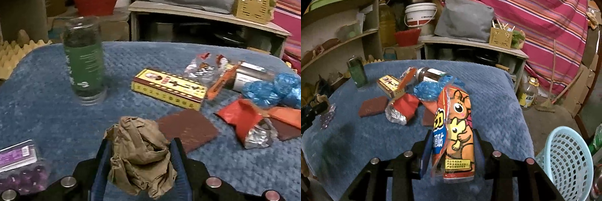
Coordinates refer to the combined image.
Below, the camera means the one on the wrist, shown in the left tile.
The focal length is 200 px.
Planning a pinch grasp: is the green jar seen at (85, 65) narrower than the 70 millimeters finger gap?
Yes
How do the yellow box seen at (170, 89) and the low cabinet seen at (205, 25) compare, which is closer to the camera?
The yellow box
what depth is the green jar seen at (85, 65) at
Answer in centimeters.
27.6 centimeters
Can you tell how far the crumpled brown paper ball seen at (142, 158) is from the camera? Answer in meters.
0.099 meters
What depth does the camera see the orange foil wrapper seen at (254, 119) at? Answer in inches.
9.0 inches
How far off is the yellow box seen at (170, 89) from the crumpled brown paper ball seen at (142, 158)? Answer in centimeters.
23.1 centimeters
